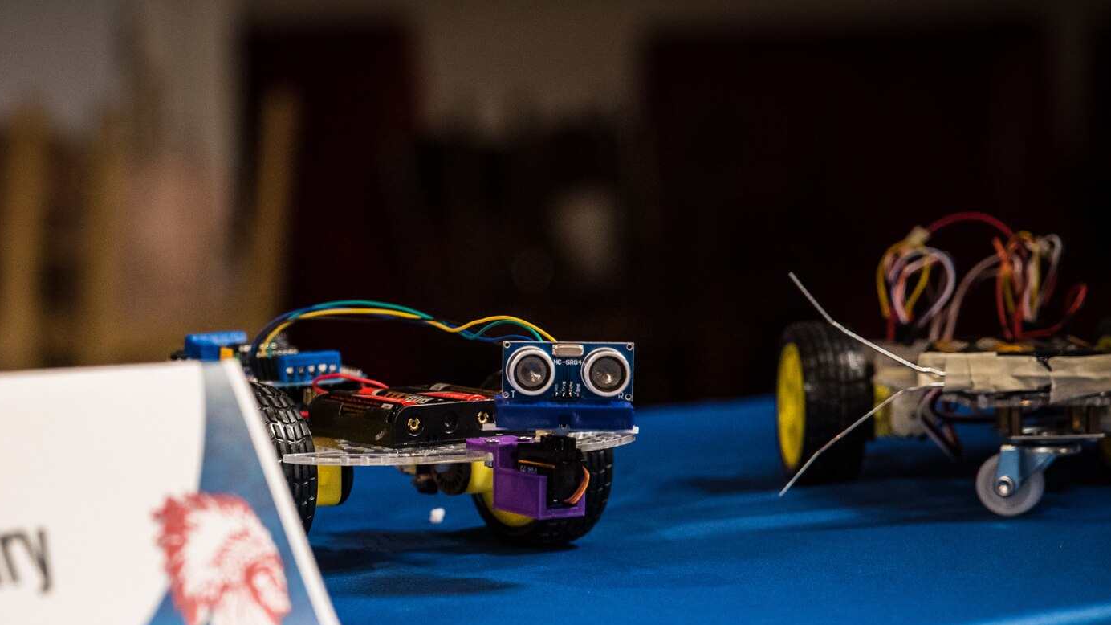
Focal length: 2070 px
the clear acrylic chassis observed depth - 725 millimetres
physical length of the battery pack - 66 millimetres
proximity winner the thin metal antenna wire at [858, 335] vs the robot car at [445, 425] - The robot car
